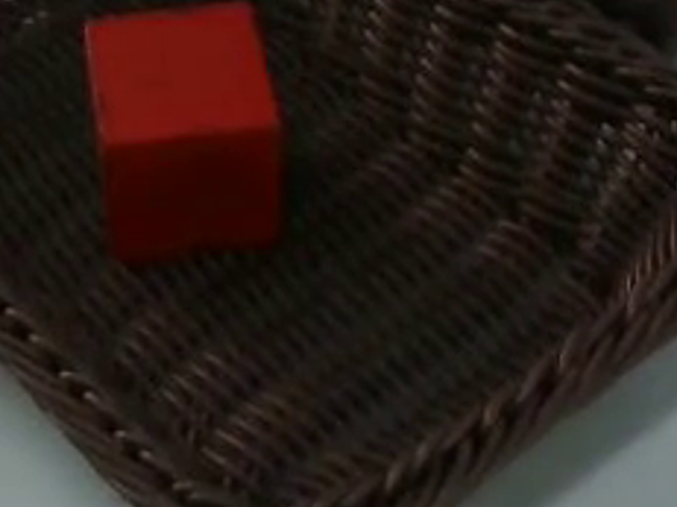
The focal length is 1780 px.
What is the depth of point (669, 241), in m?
0.45
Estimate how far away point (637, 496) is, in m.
0.46
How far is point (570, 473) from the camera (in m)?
0.47
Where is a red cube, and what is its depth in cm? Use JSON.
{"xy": [189, 121], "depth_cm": 48.2}
